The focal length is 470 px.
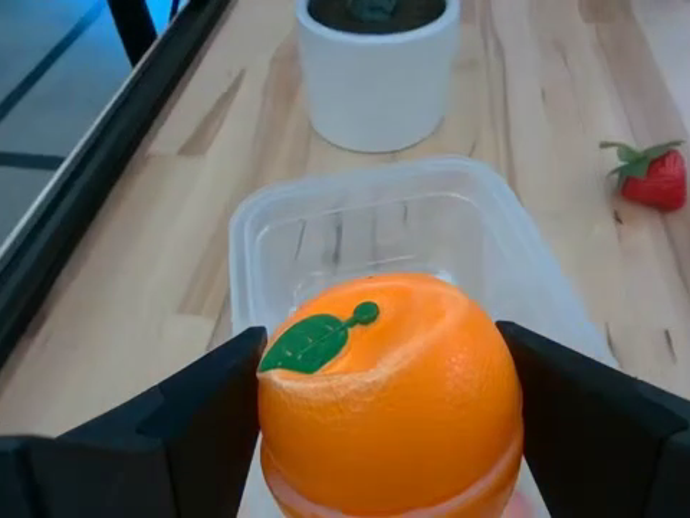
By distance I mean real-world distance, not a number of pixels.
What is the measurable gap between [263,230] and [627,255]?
188mm

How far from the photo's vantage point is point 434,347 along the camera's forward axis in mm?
79

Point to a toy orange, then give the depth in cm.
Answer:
(390, 389), 7.5 cm

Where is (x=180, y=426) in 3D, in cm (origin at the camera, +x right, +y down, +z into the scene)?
(-2.2, 2.2, 6.1)

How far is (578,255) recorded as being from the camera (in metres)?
0.246

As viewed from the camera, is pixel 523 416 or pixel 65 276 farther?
pixel 65 276

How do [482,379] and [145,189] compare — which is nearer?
[482,379]

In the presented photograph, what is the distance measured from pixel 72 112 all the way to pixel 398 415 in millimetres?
2003

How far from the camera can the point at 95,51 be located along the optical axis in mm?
1970

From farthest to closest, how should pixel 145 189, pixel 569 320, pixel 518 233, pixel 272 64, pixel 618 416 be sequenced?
pixel 272 64 > pixel 145 189 > pixel 518 233 > pixel 569 320 > pixel 618 416

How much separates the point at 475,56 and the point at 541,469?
345mm

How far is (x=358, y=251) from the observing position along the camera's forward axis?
0.251 m

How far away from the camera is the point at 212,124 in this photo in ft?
1.051

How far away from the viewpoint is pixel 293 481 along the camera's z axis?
0.079 meters

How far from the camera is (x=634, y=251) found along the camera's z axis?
0.807ft

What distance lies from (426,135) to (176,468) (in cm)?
27.7

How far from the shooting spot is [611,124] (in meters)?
0.310

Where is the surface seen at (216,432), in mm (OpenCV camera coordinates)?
(-20, 27, 73)
